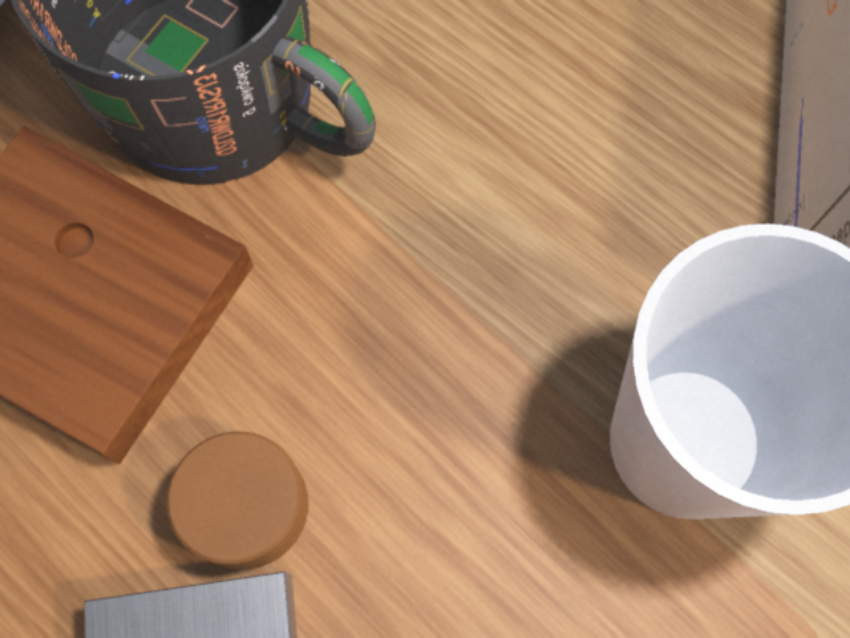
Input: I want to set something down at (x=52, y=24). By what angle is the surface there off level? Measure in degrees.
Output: 87
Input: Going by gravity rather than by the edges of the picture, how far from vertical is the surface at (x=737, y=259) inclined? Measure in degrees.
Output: 7
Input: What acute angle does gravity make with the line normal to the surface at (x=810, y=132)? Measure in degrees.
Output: 90
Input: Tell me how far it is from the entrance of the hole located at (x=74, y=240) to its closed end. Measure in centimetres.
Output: 0.4
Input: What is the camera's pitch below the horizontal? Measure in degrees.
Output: 72
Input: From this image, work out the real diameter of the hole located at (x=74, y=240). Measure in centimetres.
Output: 1.3
